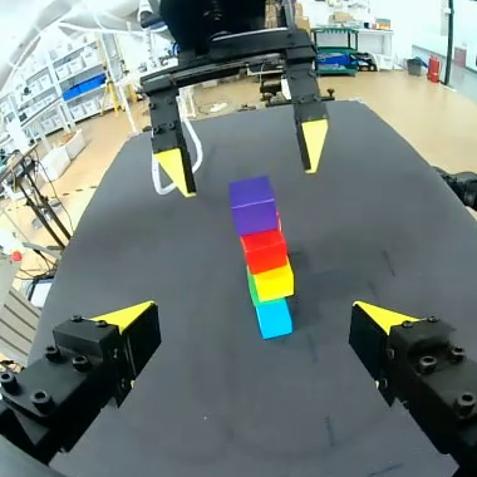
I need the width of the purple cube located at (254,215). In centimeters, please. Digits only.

3

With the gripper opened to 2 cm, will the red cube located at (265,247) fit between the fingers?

No

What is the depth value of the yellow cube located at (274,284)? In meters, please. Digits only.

0.20

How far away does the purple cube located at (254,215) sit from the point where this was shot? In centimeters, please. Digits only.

18

